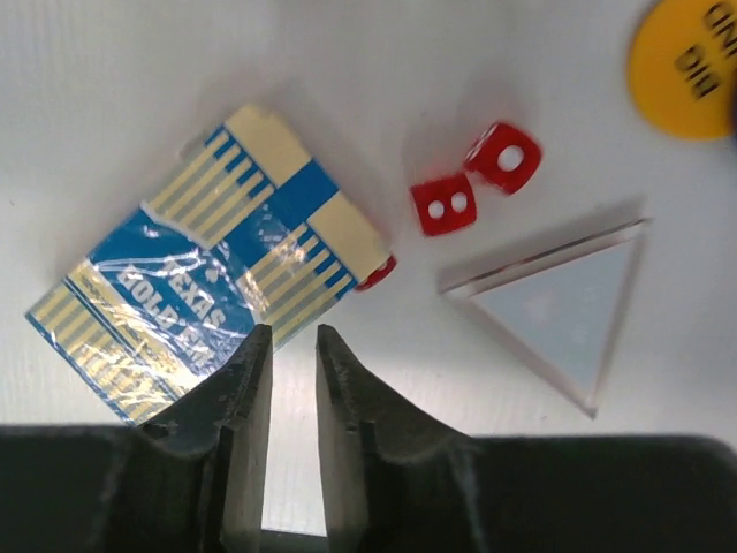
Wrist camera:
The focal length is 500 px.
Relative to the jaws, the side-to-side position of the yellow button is 124 millimeters to the right.
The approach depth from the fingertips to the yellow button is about 70 millimeters.
